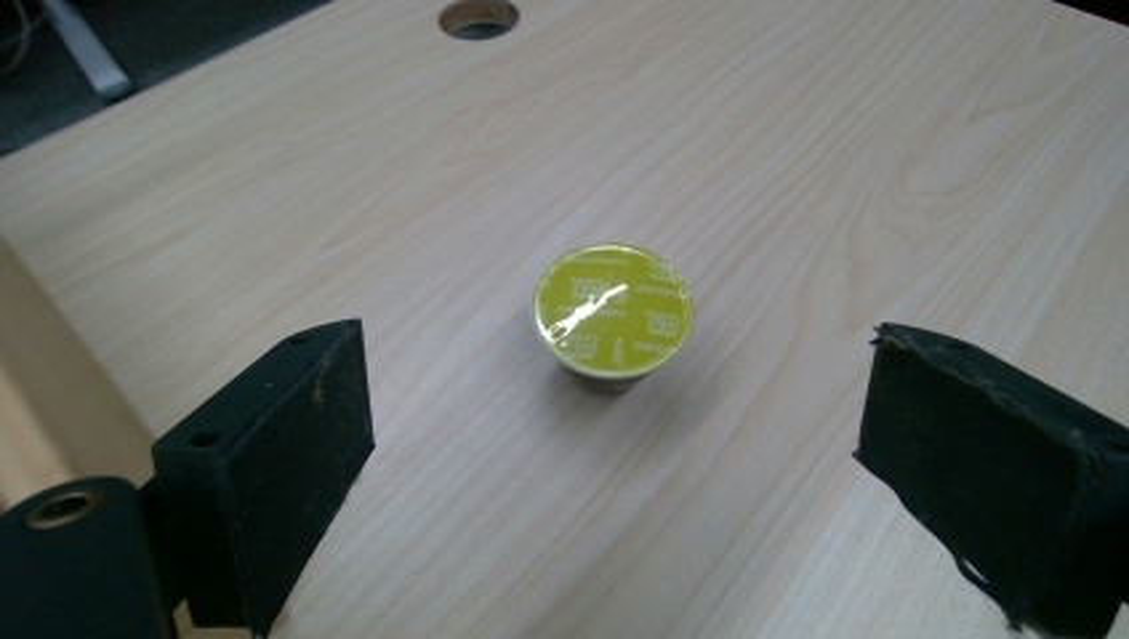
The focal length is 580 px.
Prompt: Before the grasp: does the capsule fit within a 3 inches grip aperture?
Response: Yes

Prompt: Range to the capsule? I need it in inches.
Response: Somewhere near 7.4 inches.

